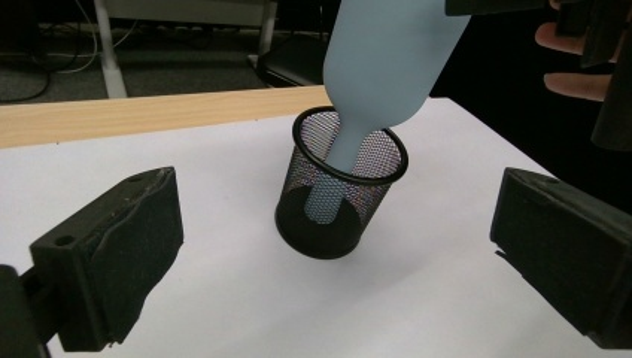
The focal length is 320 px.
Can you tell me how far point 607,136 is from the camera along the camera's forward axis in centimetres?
18.1

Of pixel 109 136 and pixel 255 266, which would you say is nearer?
pixel 255 266

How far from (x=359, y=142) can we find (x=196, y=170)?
0.17m

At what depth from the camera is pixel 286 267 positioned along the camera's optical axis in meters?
0.26

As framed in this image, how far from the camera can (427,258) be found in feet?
1.01

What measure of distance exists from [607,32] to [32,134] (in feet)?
1.47

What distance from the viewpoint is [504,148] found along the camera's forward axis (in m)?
0.52

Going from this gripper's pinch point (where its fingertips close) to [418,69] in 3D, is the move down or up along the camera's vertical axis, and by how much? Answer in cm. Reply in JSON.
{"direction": "up", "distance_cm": 6.9}

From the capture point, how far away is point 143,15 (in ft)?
4.55

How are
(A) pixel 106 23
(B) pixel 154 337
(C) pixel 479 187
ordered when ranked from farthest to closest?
(A) pixel 106 23 → (C) pixel 479 187 → (B) pixel 154 337

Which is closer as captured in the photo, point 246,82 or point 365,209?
point 365,209

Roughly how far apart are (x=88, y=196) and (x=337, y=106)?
0.708 ft

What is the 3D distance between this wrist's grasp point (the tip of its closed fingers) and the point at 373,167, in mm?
177

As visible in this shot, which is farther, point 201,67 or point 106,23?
point 201,67

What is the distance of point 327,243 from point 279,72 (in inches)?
32.37

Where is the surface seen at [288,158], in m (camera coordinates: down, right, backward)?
(-0.023, -0.031, -0.361)

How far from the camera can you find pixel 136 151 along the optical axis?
31.2cm

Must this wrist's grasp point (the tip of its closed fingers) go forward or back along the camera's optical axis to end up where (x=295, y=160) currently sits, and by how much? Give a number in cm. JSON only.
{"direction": "forward", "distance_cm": 12.5}

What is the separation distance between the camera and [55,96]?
4.156 feet

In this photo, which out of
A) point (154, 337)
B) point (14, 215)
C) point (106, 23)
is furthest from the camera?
point (106, 23)

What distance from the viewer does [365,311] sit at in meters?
0.26

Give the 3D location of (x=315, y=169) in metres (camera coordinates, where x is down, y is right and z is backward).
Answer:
(-0.007, 0.000, -0.220)

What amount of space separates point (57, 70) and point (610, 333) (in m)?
1.81

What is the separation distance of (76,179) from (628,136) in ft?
1.27

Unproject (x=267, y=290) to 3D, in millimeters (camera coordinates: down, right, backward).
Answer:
(84, -37, -246)

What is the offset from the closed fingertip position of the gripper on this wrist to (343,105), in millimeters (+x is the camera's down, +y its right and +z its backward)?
(-52, 9, -108)

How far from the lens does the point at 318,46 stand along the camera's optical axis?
3.873 ft
